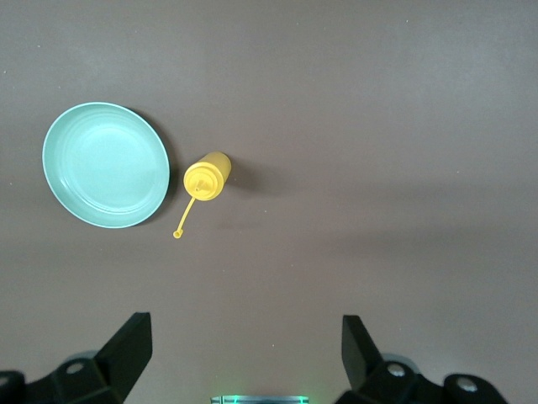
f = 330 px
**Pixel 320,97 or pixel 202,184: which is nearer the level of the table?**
Pixel 320,97.

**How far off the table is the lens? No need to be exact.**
523 millimeters.

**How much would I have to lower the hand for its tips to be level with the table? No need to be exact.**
382 millimeters.

